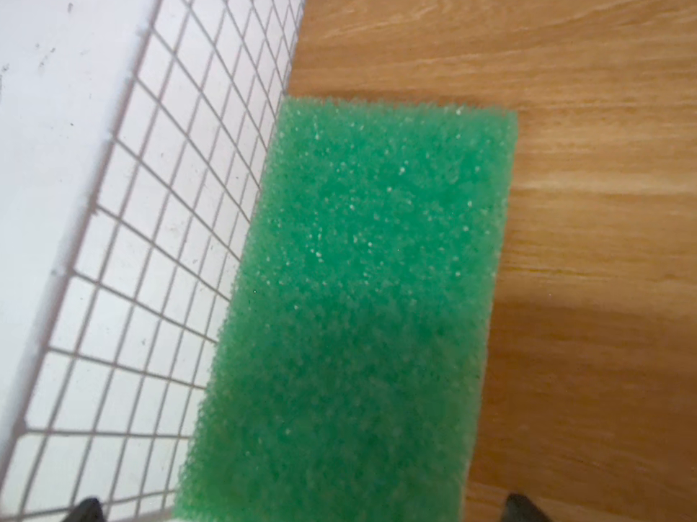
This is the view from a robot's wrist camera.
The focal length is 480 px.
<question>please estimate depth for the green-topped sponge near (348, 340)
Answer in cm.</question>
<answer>Somewhere near 12.4 cm.</answer>
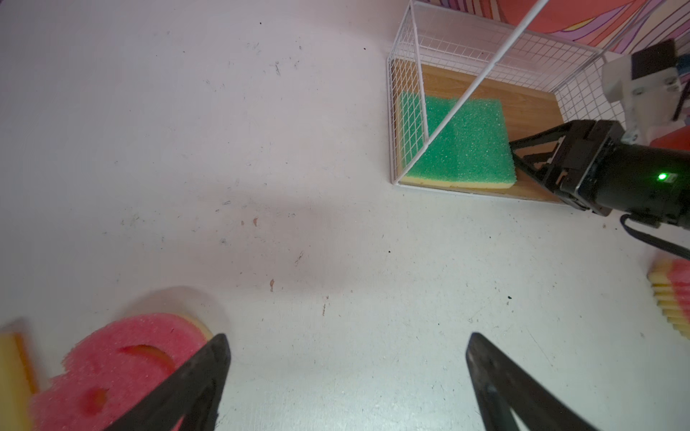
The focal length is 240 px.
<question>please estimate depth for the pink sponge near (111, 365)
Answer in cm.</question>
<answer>Somewhere near 16.5 cm.</answer>
